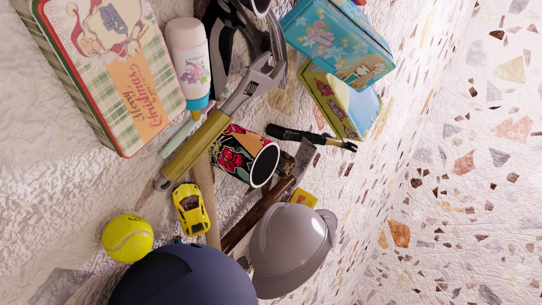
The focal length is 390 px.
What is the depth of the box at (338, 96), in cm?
86.4
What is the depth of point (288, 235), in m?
0.95
